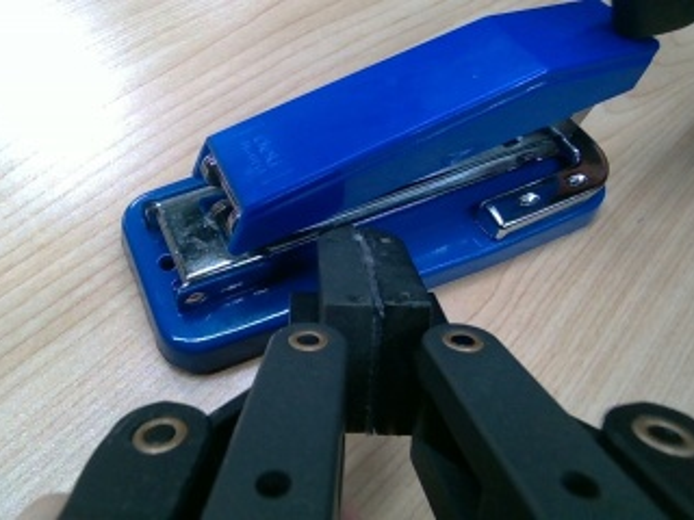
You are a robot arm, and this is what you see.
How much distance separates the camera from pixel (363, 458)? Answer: Depth: 102 mm.
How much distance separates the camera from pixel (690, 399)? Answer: Depth: 121 mm.
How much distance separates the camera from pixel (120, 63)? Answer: Depth: 160 mm.
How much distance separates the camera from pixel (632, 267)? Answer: Depth: 141 mm.
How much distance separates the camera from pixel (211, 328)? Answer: Depth: 101 mm.
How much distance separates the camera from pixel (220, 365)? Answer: Depth: 105 mm.
